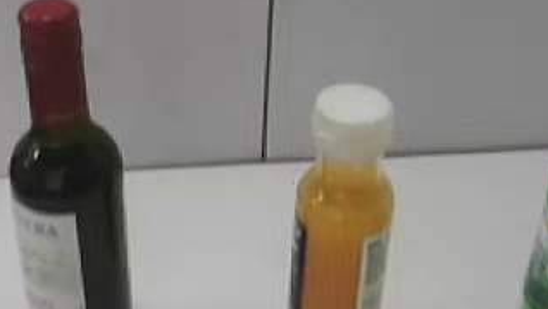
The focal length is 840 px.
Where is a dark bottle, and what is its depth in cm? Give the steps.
Pixel: (68, 163)
Opposite edges: (13, 197), (121, 191)
Apparent size = sqrt((121 - 13)^2 + (197 - 191)^2) = 108 px
True size: about 5.6 cm
Distance from the camera = focal length * true size / apparent size = 840 * 5.6 / 108 = 43.6 cm
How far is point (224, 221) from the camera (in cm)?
62.2
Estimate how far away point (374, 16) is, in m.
0.625
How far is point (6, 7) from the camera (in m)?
0.601
